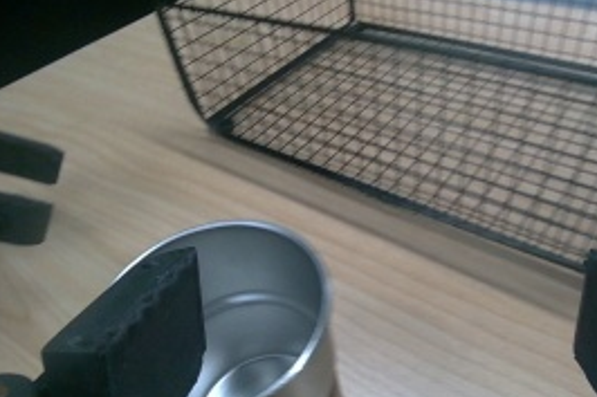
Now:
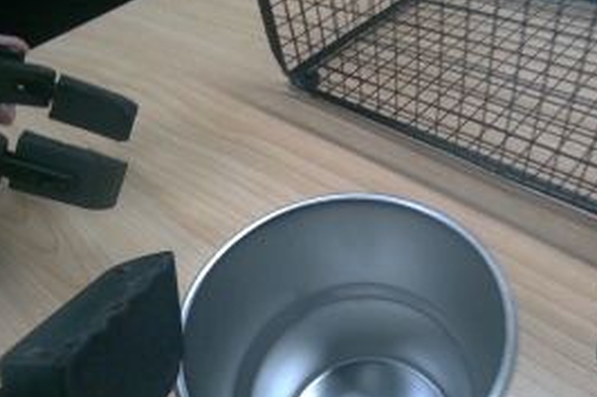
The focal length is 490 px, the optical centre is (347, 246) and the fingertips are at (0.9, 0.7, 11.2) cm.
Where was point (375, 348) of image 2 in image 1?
[271, 347]
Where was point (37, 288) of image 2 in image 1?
out of view
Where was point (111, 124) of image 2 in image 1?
[39, 169]
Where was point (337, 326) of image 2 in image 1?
[236, 330]
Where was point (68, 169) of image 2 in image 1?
[0, 212]
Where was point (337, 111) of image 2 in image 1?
[249, 152]
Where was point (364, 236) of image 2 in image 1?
[242, 253]
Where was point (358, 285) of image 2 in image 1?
[245, 293]
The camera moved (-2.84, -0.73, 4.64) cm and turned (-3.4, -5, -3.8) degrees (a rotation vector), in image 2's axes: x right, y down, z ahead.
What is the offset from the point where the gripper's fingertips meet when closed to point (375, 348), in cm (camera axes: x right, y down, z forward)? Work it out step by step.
In image 1: (271, 347)
Lens distortion: small
With the camera's turn undone = (271, 347) rotated by (3.4, 5, 3.8) degrees = (309, 312)
Parallax in x = 309 - 375 = -66 px
Pixels from centre = 309 - 347 = -38 px
Depth = (focal length * move right - pixels from centre * move ahead) / parallax = (490 * (-2.84) - (-38) * 4.64) / (-66) = (-1391.6 - (-176.32)) / (-66) = -1215.28 / (-66) = 18.4 cm
Right of the camera = (x - centre x) * depth / focal length = (375 - 347) * 18.4 / 490 = 1.1 cm
Down from the camera = (y - centre y) * depth / focal length = (348 - 246) * 18.4 / 490 = 3.8 cm
Offset = (right, down, depth) - fingertips = (1.1, 3.8, 18.4) - (0.9, 0.7, 11.2) = (0.2, 3.1, 7.2) cm
Between the fingers? no
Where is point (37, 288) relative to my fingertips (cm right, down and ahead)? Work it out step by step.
In image 1: out of view, so can't triangulate
Estimated depth: about 24.3 cm
Right of the camera = (x - centre x) * depth / focal length = (37 - 347) * 24.3 / 490 = -15.4 cm
Down from the camera = (y - centre y) * depth / focal length = (288 - 246) * 24.3 / 490 = 2.1 cm
Offset = (right, down, depth) - fingertips = (-15.4, 2.1, 24.3) - (0.9, 0.7, 11.2) = (-16.3, 1.4, 13.1) cm
Between the fingers? no
